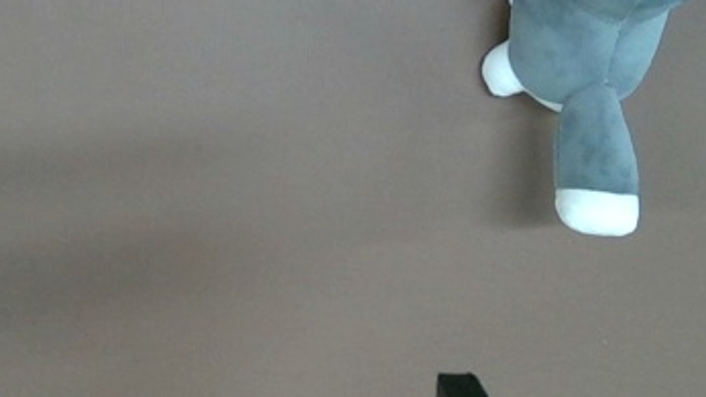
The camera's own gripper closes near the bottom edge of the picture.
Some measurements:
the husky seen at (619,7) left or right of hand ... right
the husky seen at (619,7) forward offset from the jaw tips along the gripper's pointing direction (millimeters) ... 342
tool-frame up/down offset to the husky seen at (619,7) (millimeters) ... up by 80
